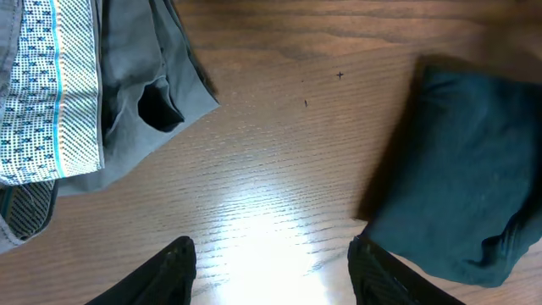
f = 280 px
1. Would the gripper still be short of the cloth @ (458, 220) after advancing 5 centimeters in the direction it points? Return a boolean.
True
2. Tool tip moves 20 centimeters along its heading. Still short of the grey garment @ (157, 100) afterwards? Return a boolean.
False
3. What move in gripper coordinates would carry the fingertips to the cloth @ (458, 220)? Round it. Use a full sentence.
Go 16 centimeters to the right, 9 centimeters down and 12 centimeters forward.
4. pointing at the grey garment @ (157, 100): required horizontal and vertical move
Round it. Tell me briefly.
Correction is 8 centimeters to the left and 2 centimeters up.
